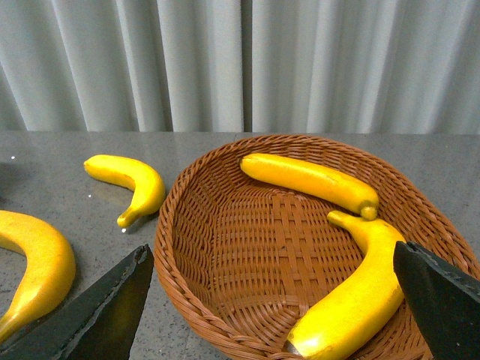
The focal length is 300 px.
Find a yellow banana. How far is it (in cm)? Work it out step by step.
Position in the image: (325, 183)
Edge pixels: (244, 156), (378, 204)
Apparent size = sqrt((378 - 244)^2 + (204 - 156)^2) = 142 px
Real size ≈ 18.1 cm
Distance = focal length * real size / apparent size = 300 * 18.1 / 142 = 38.2 cm
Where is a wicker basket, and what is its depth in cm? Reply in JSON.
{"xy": [249, 251], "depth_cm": 31.4}
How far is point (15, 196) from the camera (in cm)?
43.1
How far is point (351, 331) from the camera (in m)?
0.20
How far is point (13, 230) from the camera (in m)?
0.31
